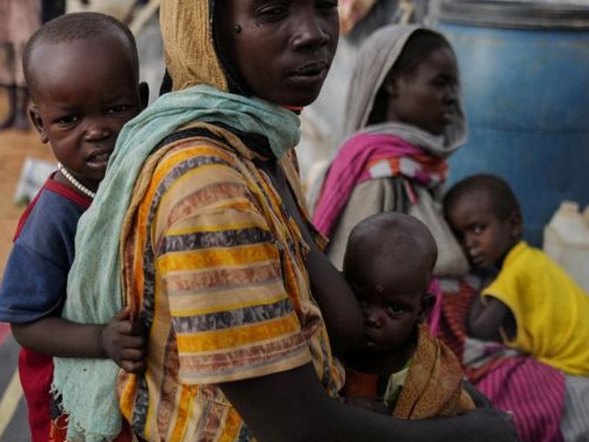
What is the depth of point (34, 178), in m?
5.824
